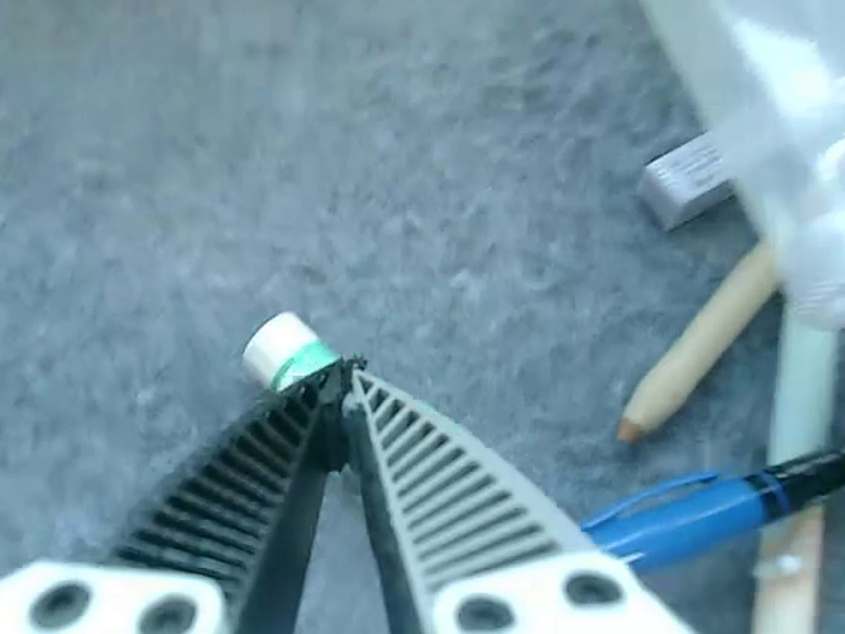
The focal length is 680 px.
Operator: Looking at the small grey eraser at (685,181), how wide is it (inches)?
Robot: Approximately 1.0 inches.
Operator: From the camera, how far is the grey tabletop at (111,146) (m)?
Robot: 0.231 meters or so.
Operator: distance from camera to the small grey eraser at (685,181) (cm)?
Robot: It's 20.0 centimeters away.
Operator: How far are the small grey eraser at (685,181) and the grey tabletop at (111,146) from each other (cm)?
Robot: About 18.4 centimeters.
